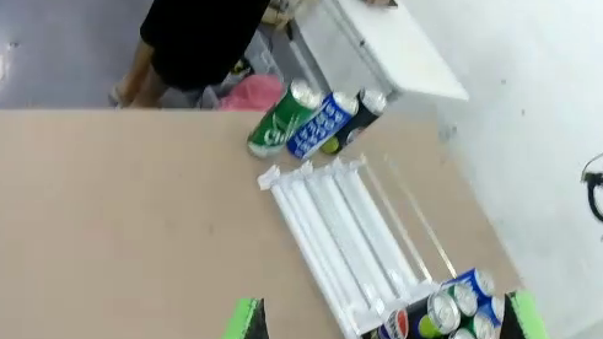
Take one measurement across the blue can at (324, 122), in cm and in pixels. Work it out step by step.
True span ≈ 13.5 cm
Edges: (295, 157), (348, 96)
Apparent span = √((348 − 295)² + (157 − 96)²) = 81 px
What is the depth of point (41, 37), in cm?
155.8
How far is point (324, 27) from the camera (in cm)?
254.8
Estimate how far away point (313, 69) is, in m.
2.615
